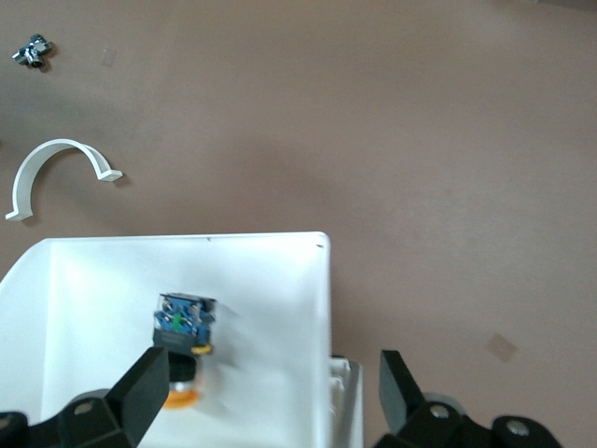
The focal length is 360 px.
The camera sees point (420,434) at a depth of 9.5 cm.
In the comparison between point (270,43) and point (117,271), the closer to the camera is point (117,271).
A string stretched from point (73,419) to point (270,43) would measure 52.0 cm.
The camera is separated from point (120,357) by 30.7 cm.
